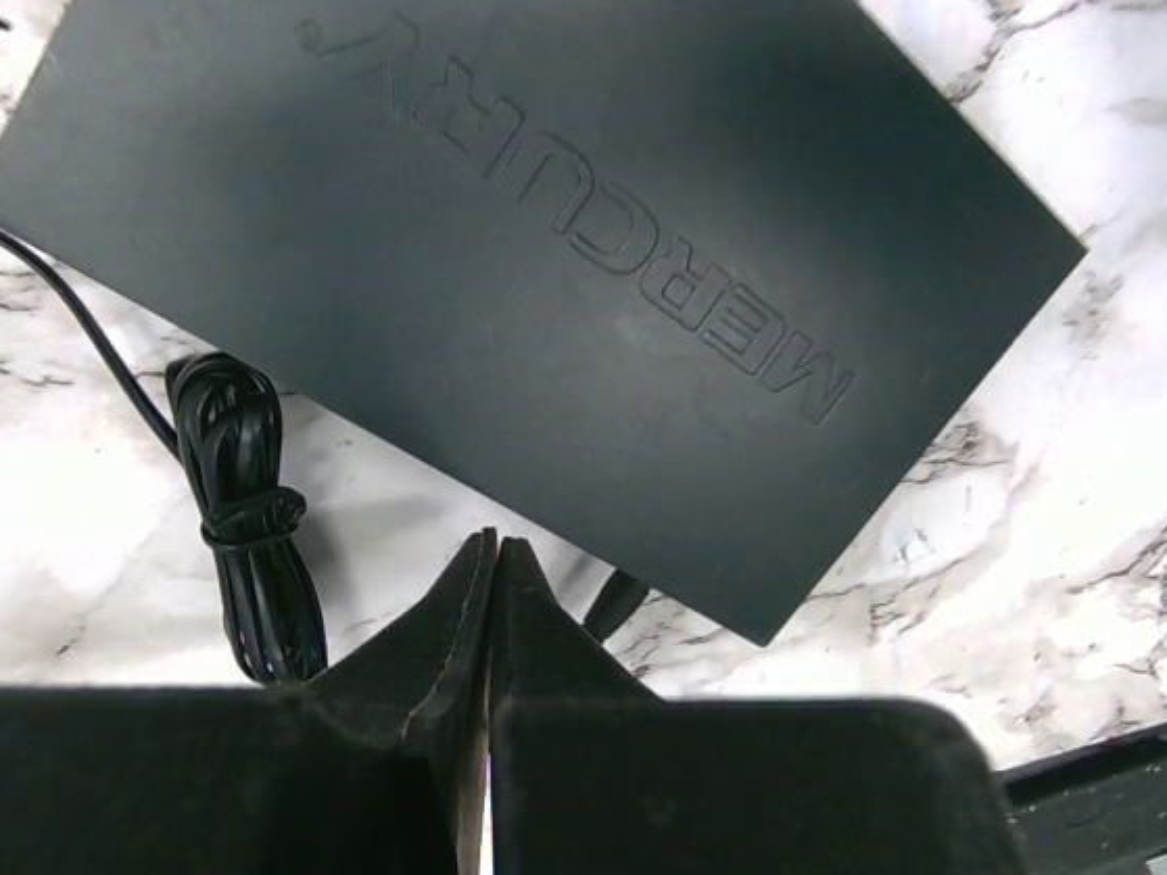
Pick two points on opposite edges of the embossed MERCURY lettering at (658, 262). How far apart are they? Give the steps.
Physical span: about 10.1 cm
Edge pixels: (360, 38), (840, 398)
Apparent span = sqrt((840 - 360)^2 + (398 - 38)^2) = 600 px
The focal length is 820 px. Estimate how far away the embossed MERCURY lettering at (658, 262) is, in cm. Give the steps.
Distance from the camera = focal length * physical span / apparent span = 820 * 10.1 / 600 = 13.8 cm
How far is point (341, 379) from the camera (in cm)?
12.9
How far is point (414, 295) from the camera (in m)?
0.13
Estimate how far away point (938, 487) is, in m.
0.20
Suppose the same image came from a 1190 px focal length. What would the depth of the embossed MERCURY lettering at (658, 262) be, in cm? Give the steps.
Distance from the camera = focal length * physical span / apparent span = 1190 * 10.1 / 600 = 20.0 cm
